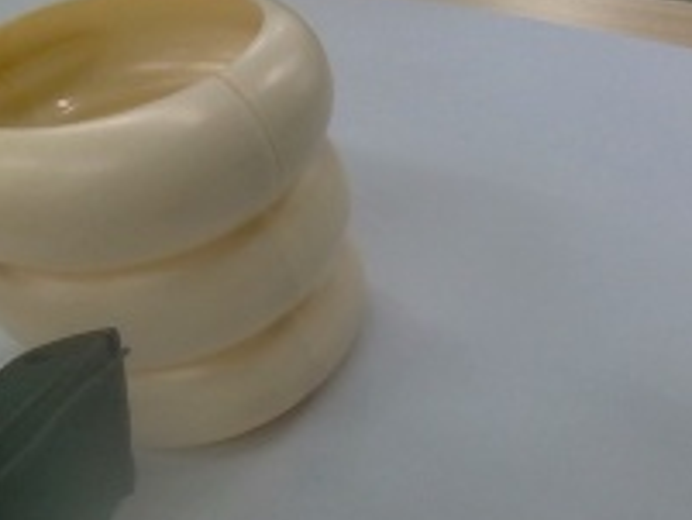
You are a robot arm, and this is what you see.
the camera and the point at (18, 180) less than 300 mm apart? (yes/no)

yes

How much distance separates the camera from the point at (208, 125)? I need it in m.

0.156 m

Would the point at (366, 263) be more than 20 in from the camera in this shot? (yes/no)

no

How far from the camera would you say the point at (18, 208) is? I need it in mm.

154 mm

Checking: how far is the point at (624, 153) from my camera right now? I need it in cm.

29.1 cm

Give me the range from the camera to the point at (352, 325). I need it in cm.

21.9 cm

